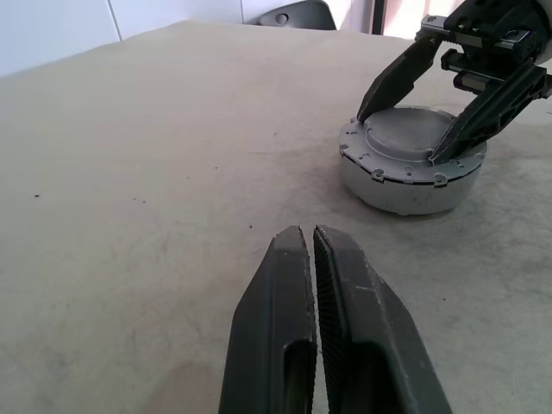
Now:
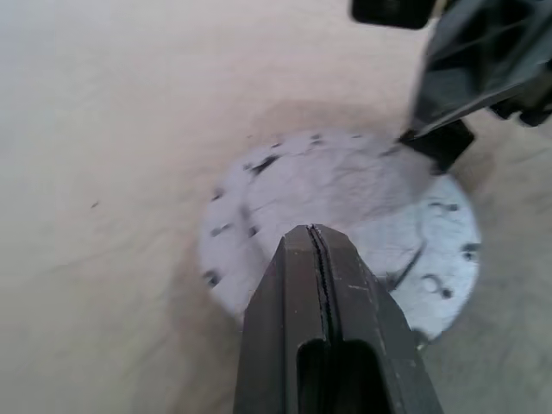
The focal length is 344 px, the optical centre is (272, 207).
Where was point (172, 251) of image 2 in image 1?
[319, 155]
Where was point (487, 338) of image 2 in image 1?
[496, 220]
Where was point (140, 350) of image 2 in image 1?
[296, 185]
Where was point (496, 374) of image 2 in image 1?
[494, 233]
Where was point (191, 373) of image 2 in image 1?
[320, 197]
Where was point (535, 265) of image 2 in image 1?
[548, 202]
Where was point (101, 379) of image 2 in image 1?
[275, 189]
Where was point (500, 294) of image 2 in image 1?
[515, 207]
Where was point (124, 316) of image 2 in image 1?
[289, 172]
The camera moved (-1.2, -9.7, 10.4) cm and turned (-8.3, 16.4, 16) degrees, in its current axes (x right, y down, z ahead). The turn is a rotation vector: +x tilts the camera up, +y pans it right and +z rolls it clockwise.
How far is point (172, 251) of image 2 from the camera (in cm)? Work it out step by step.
Same point in image 1: (319, 155)
Lens distortion: small
Corrected for the turn = (319, 155) rotated by (8.3, -16.4, -16) degrees = (197, 105)
Parallax in y = 105 - 251 = -146 px
Pixels from centre = 105 - 207 = -102 px
Depth = (focal length * move down - pixels from centre * move ahead) / parallax = (344 * (-9.7) - (-102) * 10.4) / (-146) = (-3336.8 - (-1060.8)) / (-146) = -2276 / (-146) = 15.6 cm
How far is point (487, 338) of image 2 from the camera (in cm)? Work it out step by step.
Same point in image 1: (496, 220)
Lens distortion: small
Corrected for the turn = (496, 220) rotated by (8.3, -16.4, -16) degrees = (367, 129)
Parallax in y = 129 - 338 = -209 px
Pixels from centre = 129 - 207 = -78 px
Depth = (focal length * move down - pixels from centre * move ahead) / parallax = (344 * (-9.7) - (-78) * 10.4) / (-209) = (-3336.8 - (-811.2)) / (-209) = -2525.6 / (-209) = 12.1 cm
